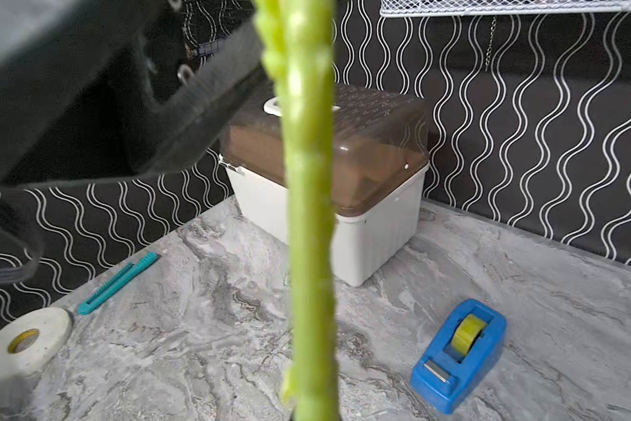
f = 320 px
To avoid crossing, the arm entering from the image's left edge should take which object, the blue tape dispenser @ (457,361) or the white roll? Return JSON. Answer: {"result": "the white roll"}
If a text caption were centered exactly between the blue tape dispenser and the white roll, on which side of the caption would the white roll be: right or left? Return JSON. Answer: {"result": "left"}
